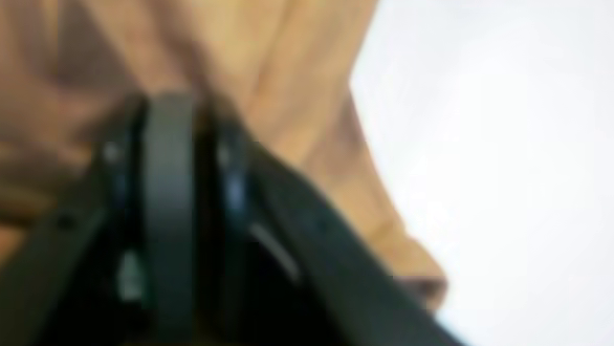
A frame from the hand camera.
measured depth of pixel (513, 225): 0.150 m
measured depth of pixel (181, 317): 0.092 m
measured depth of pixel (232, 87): 0.115 m
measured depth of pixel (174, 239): 0.089 m
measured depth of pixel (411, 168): 0.147 m
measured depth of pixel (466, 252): 0.145 m
